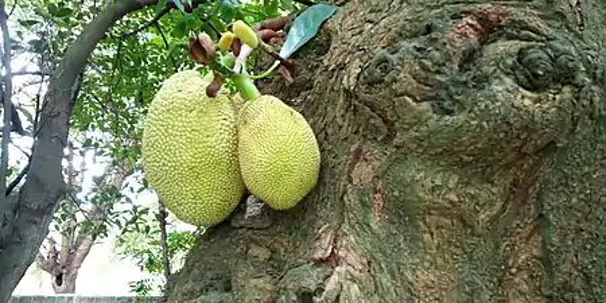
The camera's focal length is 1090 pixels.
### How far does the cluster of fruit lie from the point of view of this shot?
Approximately 8 feet.

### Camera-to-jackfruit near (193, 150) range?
Approximately 8 feet.

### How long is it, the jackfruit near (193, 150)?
Approximately 1 foot.

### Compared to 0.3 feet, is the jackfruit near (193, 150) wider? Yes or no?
Yes.

